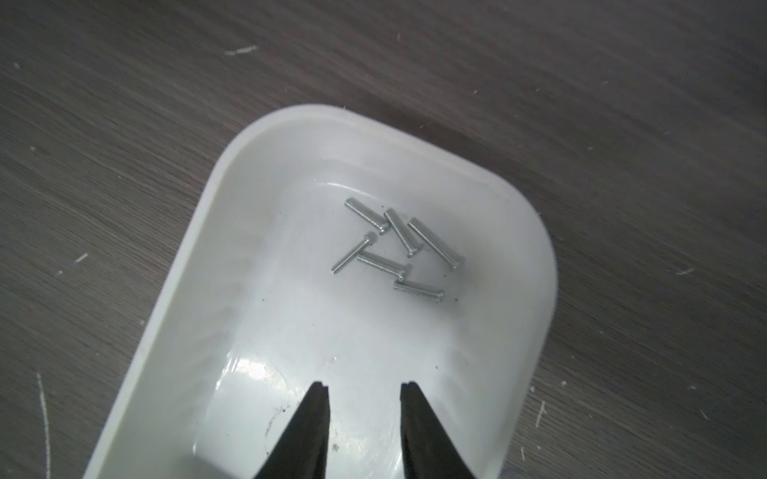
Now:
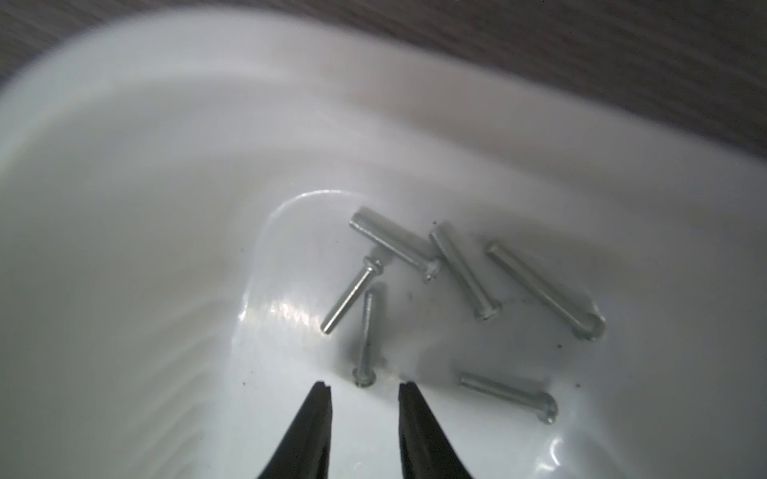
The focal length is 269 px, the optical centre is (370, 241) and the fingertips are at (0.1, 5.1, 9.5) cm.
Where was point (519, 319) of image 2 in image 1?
[424, 259]
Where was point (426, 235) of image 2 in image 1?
[381, 213]
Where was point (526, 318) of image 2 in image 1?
[427, 259]
